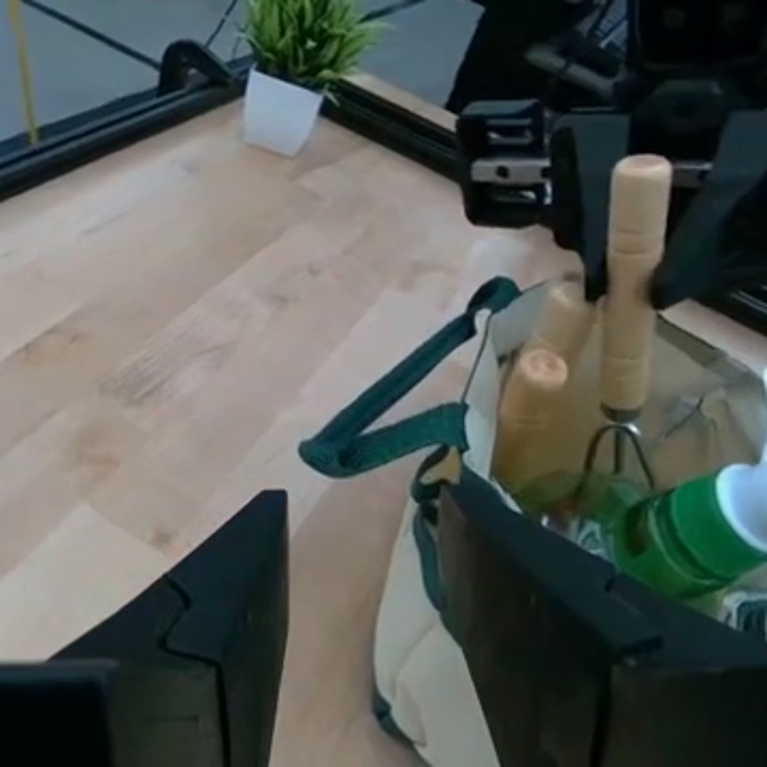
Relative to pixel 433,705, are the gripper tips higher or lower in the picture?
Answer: In the picture, the gripper tips appear higher than pixel 433,705.
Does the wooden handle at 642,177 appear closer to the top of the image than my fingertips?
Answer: Yes.
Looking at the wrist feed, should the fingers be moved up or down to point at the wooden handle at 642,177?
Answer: That's a move up.
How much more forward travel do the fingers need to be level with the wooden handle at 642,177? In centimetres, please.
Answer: 12.0 cm along the approach axis.
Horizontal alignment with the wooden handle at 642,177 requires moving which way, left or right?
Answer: Confirmed: right.
